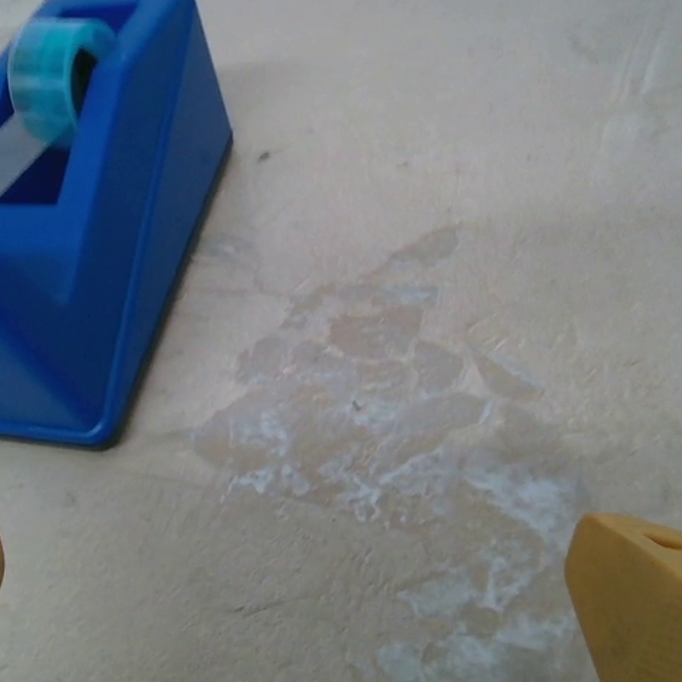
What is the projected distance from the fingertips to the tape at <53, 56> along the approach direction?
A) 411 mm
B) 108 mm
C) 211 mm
B
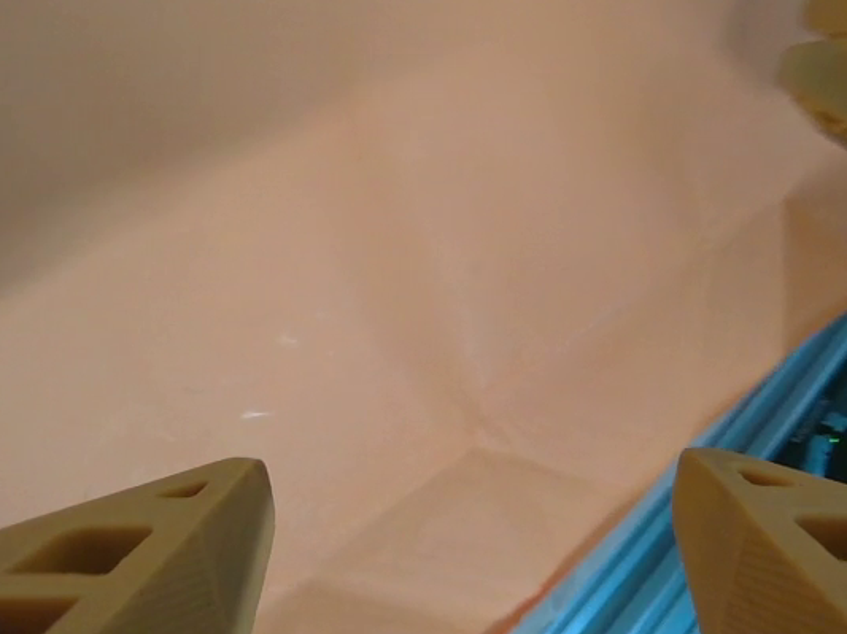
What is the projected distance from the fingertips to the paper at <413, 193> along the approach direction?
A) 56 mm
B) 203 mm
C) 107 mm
C
